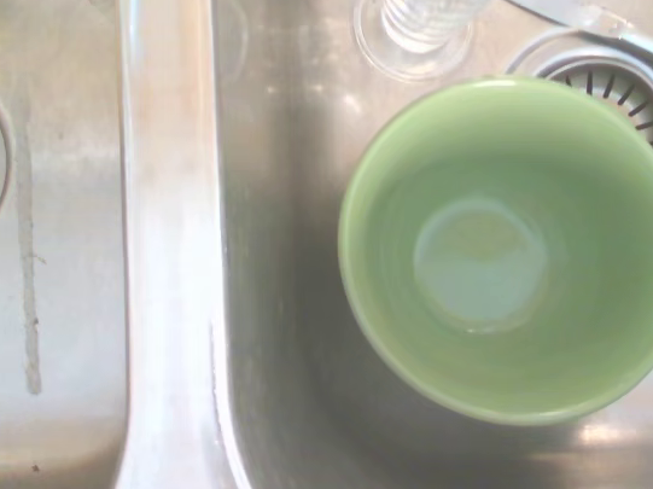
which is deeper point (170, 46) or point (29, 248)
point (29, 248)
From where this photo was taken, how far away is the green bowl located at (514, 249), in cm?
40 cm
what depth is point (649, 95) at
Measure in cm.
41 cm
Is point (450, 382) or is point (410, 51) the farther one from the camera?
point (410, 51)
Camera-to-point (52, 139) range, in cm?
43 cm
